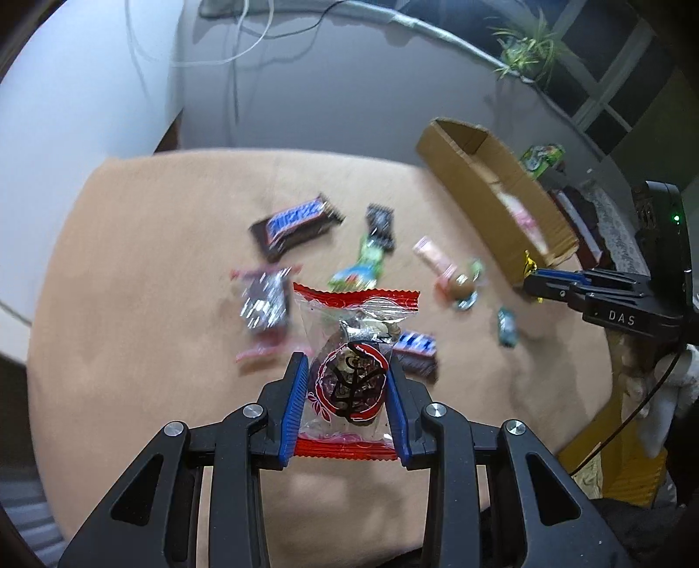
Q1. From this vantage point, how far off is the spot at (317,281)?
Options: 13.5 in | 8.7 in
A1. 8.7 in

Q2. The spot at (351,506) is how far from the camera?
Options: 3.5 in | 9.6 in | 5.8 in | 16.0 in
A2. 5.8 in

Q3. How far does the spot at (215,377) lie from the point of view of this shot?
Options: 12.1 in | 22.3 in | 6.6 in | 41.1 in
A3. 6.6 in

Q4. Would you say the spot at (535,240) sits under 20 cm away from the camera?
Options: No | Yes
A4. No

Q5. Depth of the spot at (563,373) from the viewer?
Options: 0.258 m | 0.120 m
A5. 0.258 m

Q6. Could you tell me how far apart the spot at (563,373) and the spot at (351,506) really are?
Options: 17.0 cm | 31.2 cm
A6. 31.2 cm

